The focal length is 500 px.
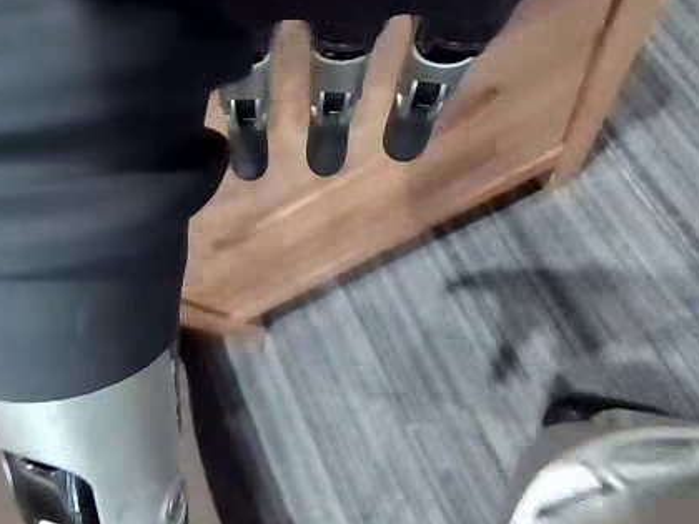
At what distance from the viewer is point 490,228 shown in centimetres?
61.3

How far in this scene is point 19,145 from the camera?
0.146ft

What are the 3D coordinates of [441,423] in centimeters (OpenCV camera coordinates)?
(9.9, 17.7, 57.0)

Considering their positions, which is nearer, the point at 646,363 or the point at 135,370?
the point at 135,370

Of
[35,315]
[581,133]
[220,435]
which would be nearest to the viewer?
[35,315]

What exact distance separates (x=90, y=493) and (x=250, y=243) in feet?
1.01

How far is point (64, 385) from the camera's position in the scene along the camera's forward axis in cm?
6.2

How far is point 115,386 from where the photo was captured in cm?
6.6

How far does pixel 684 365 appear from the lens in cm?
54.4

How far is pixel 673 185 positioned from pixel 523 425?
0.29 meters

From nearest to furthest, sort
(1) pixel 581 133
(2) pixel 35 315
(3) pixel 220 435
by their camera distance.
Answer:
(2) pixel 35 315, (1) pixel 581 133, (3) pixel 220 435

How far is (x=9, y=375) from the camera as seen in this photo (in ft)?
0.19

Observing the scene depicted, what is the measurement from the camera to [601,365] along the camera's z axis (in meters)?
0.56

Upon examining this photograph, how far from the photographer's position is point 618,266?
0.58 m

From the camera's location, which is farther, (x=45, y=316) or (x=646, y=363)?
(x=646, y=363)

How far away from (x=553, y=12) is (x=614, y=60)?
0.11 meters

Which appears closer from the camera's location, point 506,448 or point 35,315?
point 35,315

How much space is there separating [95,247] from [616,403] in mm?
589

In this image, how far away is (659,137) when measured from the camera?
1.973ft

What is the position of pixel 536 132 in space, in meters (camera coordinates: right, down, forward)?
(0.142, -0.100, 0.422)

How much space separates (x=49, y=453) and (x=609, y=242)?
1.993 ft

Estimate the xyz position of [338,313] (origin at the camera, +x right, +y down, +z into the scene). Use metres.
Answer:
(-0.015, 0.063, 0.624)

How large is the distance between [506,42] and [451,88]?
0.17 metres
